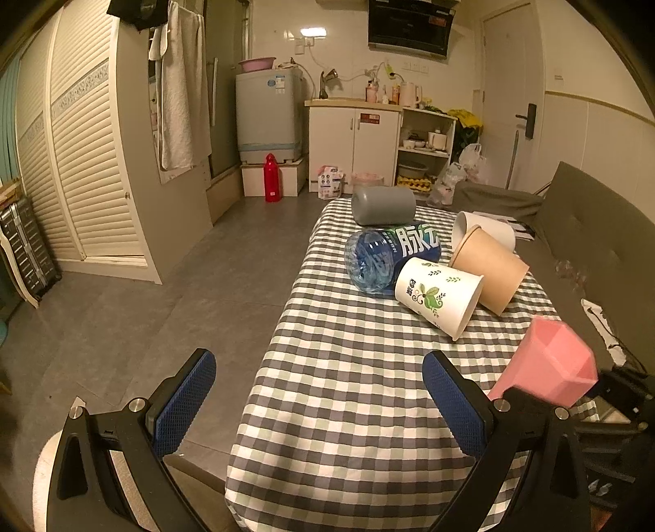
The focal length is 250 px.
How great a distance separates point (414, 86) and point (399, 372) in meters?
2.243

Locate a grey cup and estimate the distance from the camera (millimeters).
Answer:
[383,205], 400 millimeters

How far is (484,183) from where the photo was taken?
5.347ft

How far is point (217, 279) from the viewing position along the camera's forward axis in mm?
1126

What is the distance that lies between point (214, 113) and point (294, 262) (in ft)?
3.974

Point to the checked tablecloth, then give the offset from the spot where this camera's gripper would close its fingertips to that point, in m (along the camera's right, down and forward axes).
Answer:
[348,368], offset (0.027, 0.043, 0.079)

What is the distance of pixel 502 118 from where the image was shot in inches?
49.61

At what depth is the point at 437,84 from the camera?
1.600 m

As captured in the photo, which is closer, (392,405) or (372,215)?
(392,405)

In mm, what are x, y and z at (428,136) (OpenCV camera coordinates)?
(957, -1244, 1769)

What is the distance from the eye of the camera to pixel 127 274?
109.6 cm

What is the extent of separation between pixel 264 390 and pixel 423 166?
7.513 feet

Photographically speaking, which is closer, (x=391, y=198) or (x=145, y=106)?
(x=391, y=198)

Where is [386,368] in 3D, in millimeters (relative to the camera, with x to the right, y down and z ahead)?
(61, 79, 211)

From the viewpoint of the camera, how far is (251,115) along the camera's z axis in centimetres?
159.9

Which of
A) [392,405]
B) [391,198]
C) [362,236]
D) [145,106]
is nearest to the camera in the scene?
[392,405]

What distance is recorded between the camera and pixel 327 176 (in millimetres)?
1859

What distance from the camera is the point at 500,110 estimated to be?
1.254m

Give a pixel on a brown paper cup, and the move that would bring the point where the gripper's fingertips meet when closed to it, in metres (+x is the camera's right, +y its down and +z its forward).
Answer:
(487, 268), offset (0.191, -0.048, 0.107)

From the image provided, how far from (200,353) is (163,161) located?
1.248m

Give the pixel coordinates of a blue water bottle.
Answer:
[385,256]

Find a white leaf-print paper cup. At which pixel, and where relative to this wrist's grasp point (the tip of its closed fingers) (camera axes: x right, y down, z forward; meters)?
(440, 293), offset (0.115, -0.023, 0.086)
